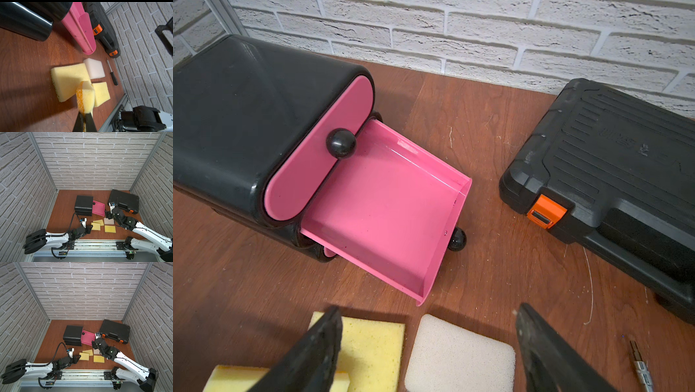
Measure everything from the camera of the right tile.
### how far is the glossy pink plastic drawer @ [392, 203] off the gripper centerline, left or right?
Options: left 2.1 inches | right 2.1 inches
left 2.1 inches

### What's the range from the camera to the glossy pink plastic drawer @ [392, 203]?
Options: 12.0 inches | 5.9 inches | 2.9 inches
12.0 inches

